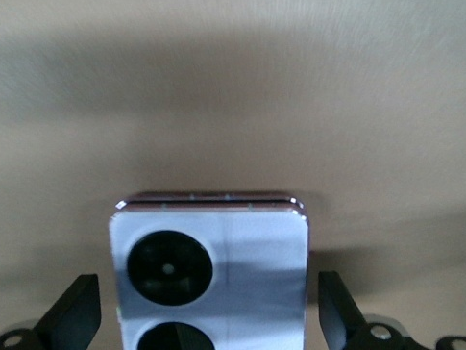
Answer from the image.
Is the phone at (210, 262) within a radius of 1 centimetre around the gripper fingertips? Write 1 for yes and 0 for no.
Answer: 0
